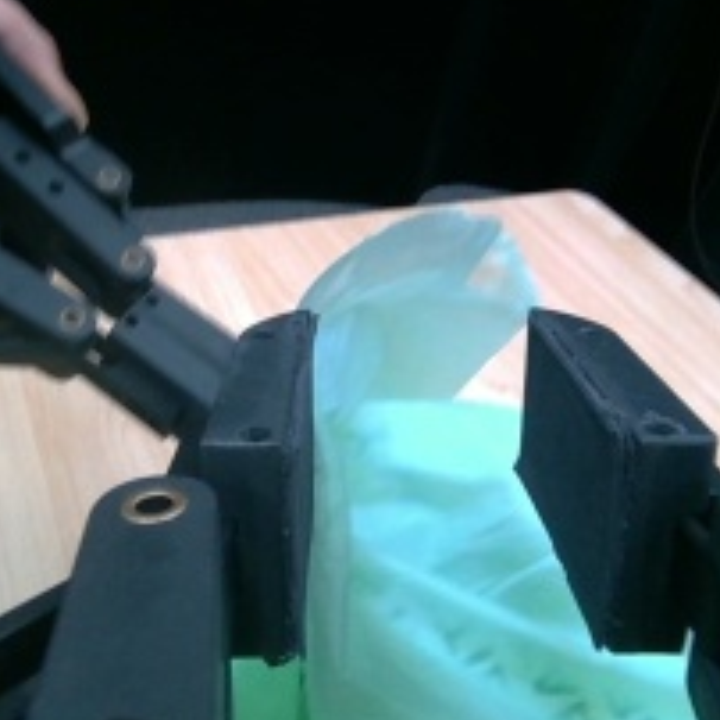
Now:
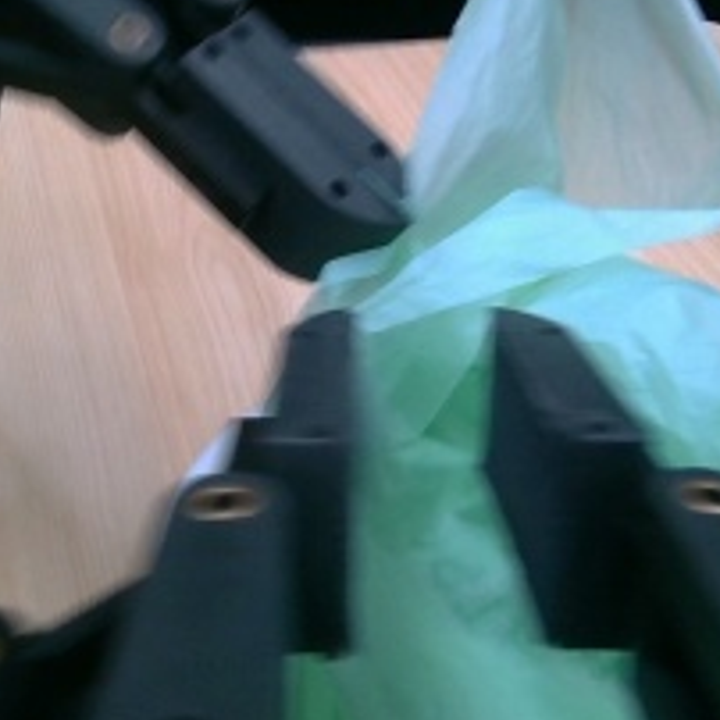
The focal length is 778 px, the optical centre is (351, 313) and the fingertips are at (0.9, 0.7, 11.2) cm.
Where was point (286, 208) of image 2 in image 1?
[192, 423]
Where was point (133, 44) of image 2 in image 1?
[76, 326]
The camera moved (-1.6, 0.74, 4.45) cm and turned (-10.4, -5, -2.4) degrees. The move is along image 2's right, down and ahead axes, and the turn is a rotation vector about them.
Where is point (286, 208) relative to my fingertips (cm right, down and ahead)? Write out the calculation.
Match in image 1: (192, 423)
Lens distortion: small
Without the rotation = (192, 423) rotated by (10.4, 5, 2.4) degrees = (261, 275)
Disparity in y = 275 - 208 = 67 px
Pixels from centre = 275 - 313 = -38 px
Depth = (focal length × move down - pixels from centre × move ahead) / disparity = (778 × 0.74 - (-38) × 4.45) / 67 = (575.72 - (-169.1)) / 67 = 744.82 / 67 = 11.1 cm
Right of the camera = (x - centre x) × depth / focal length = (286 - 351) × 11.1 / 778 = -0.9 cm
Down from the camera = (y - centre y) × depth / focal length = (208 - 313) × 11.1 / 778 = -1.5 cm
Offset = (right, down, depth) - fingertips = (-0.9, -1.5, 11.1) - (0.9, 0.7, 11.2) = (-1.8, -2.2, -0.1) cm
Between the fingers? no
